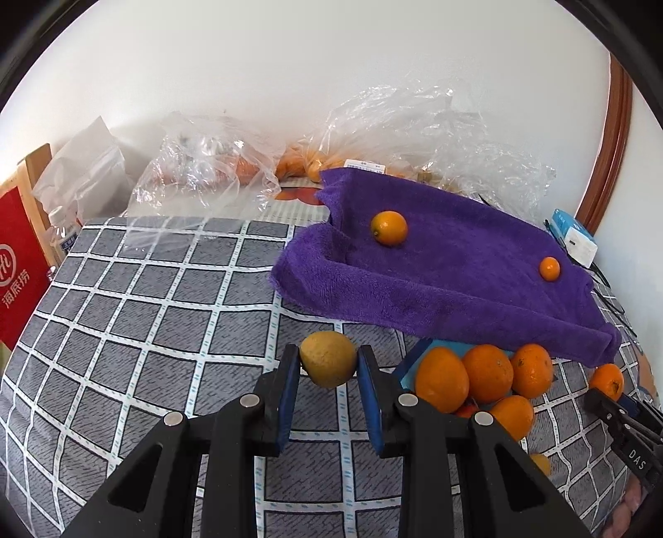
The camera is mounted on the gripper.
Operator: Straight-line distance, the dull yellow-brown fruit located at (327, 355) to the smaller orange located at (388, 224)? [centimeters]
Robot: Best guess: 14.6 cm.
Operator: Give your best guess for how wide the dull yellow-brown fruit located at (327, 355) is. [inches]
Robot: Something like 0.9 in.
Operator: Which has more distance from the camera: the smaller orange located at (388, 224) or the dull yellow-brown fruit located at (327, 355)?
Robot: The smaller orange, I'd say.
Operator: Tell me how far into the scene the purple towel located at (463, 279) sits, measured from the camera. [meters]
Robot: 0.212 m, roughly.
